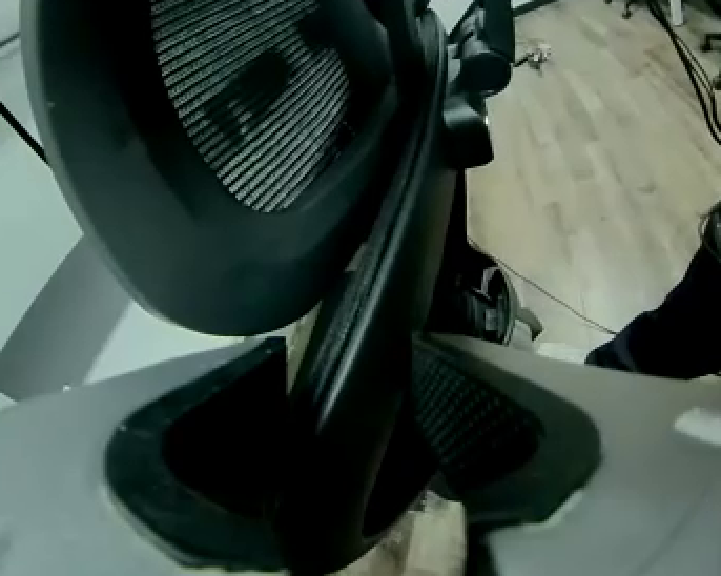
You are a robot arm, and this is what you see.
Which would the camera see as farther away: the spot at pixel <585, 141> or the spot at pixel <591, 337>? Answer: spot at pixel <585, 141>
Next: the spot at pixel <476, 238> or the spot at pixel <591, 291>, which is closer to the camera? Answer: spot at pixel <591, 291>
What's the straight distance from the spot at pixel <572, 70> over to the spot at pixel <476, 238> in meters? Digits only. Answer: 1.262
Which one is deeper in the image, the spot at pixel <572, 70> or the spot at pixel <621, 173>? Answer: spot at pixel <572, 70>
Can you measure the spot at pixel <591, 291> to the spot at pixel <585, 141> in meters? Digits only. Answer: 0.729
How far do you reckon the spot at pixel <621, 173> is from the spot at pixel <520, 200> in meters? Digits only. Answer: 0.431
